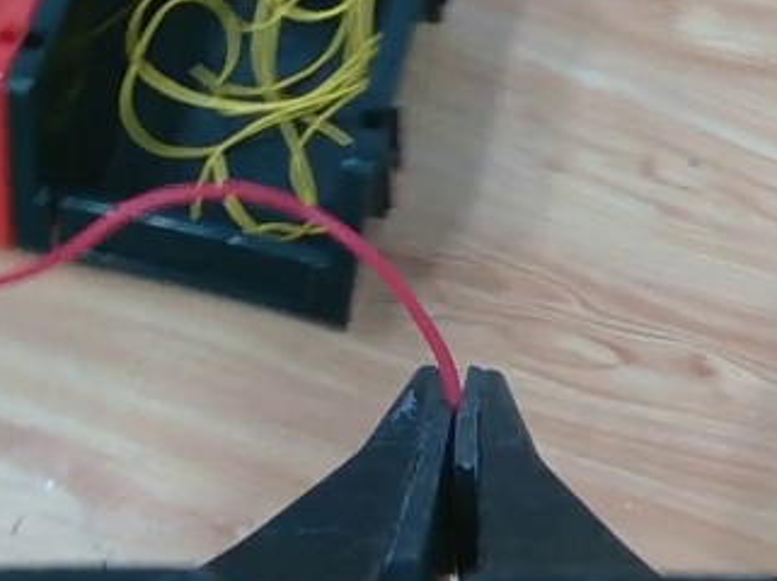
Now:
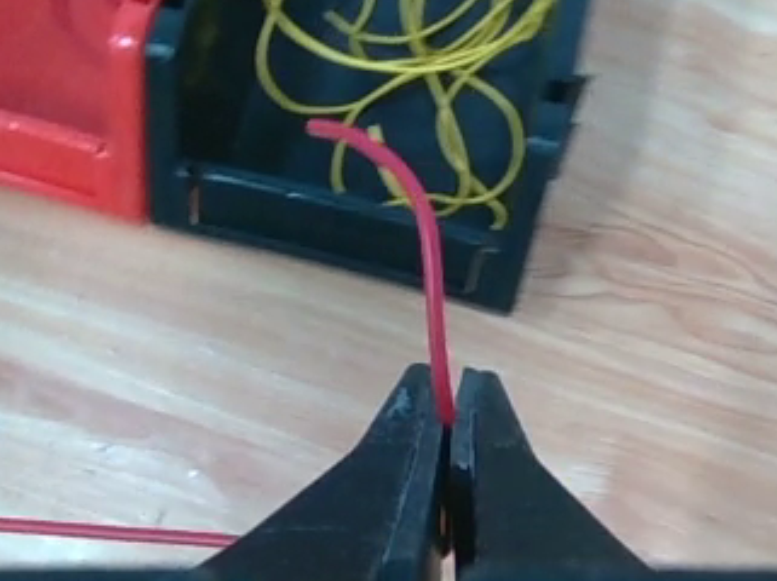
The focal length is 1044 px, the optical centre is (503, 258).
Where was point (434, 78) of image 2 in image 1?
[289, 125]
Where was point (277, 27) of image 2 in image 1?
[139, 75]
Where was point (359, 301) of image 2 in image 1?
[212, 323]
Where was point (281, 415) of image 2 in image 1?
[137, 428]
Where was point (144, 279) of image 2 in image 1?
[13, 306]
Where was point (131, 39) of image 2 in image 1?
out of view
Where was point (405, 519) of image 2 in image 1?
on the gripper
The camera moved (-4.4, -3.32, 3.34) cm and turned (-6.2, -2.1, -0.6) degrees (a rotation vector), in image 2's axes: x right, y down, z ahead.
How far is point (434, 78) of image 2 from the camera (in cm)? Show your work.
Same point in image 1: (289, 125)
Lens distortion: small
With the camera's turn undone = (289, 125) rotated by (6.2, 2.1, 0.6) degrees = (327, 7)
Shift in x = 327 - 434 = -107 px
Pixels from centre = 327 - 503 = -176 px
Depth = (focal length * move right - pixels from centre * move ahead) / shift = (1044 * (-4.4) - (-176) * 3.34) / (-107) = (-4593.6 - (-587.84)) / (-107) = -4005.76 / (-107) = 37.4 cm
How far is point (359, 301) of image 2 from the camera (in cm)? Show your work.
Same point in image 1: (212, 323)
Lens distortion: small
With the camera's turn undone = (212, 323) rotated by (6.2, 2.1, 0.6) degrees = (253, 207)
Shift in x = 253 - 359 = -106 px
Pixels from centre = 253 - 503 = -250 px
Depth = (focal length * move right - pixels from centre * move ahead) / shift = (1044 * (-4.4) - (-250) * 3.34) / (-106) = (-4593.6 - (-835)) / (-106) = -3758.6 / (-106) = 35.5 cm
